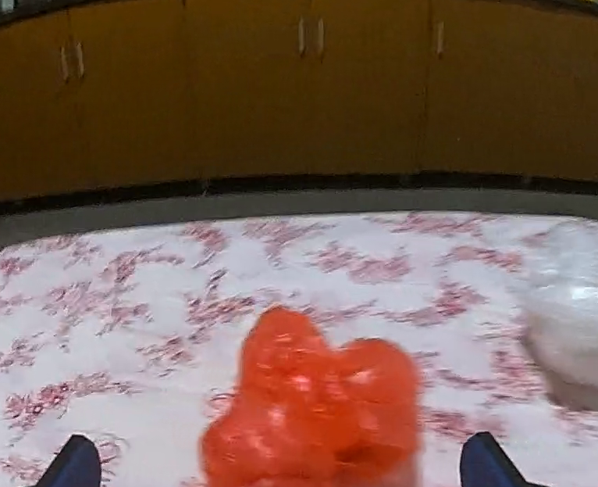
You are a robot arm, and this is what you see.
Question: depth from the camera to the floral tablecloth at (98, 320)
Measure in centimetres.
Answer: 27.1

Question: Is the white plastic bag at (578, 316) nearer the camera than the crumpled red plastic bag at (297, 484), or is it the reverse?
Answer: crumpled red plastic bag

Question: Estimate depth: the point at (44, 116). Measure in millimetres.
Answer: 1423

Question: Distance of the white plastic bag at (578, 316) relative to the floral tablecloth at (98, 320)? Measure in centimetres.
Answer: 26.6

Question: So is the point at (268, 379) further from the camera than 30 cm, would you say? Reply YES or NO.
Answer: NO

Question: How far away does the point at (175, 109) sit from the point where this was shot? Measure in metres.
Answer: 1.468

